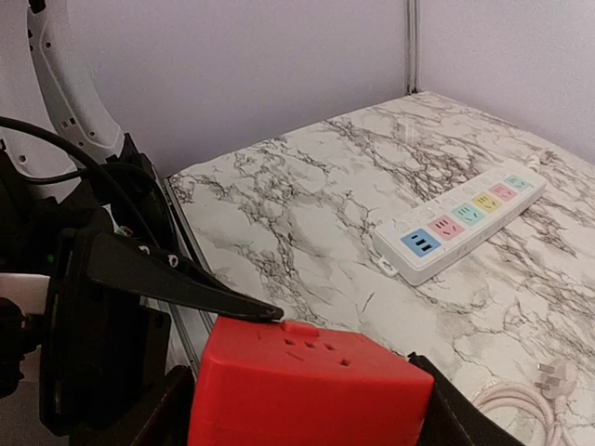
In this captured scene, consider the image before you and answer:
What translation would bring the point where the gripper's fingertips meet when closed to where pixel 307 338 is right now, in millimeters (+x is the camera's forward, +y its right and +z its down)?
(7, 5, -13)

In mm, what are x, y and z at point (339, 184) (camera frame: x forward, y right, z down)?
(476, 75, -55)

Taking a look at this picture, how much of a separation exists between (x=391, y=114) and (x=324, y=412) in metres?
0.699

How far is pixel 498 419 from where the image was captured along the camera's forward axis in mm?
193

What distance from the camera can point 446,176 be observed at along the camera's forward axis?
46.2 centimetres

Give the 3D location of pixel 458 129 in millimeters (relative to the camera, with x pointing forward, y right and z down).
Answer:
(584, 349, -189)

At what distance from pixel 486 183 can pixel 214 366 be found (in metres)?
0.443

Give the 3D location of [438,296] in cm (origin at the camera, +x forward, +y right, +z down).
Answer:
(30.2, 15.3, 7.9)

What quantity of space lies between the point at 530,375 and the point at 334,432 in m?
0.273

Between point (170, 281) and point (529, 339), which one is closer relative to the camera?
point (170, 281)

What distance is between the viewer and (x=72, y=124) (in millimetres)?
269

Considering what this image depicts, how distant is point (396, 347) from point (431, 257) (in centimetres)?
9.8

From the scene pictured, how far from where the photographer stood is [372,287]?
12.81 inches

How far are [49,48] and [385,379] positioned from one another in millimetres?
339

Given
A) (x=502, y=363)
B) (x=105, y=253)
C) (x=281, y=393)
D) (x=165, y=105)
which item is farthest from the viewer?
(x=165, y=105)

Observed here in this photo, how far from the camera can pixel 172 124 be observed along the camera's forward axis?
1.942 feet

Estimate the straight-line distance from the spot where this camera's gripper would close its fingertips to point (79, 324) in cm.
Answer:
9.0

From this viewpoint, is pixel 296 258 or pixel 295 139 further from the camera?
pixel 295 139

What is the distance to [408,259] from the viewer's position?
1.015 ft

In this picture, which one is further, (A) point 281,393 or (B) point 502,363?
(B) point 502,363

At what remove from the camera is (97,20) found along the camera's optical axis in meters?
0.413

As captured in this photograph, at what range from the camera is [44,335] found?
108 millimetres

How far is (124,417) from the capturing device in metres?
0.061

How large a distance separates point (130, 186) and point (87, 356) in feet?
0.824

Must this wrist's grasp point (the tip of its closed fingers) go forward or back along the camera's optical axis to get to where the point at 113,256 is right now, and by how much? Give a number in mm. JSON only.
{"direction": "forward", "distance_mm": 18}

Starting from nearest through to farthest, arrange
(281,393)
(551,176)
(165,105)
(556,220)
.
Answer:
(281,393), (556,220), (551,176), (165,105)

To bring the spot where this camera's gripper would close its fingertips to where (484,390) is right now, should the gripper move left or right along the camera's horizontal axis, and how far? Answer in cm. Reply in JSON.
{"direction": "right", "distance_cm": 16.8}
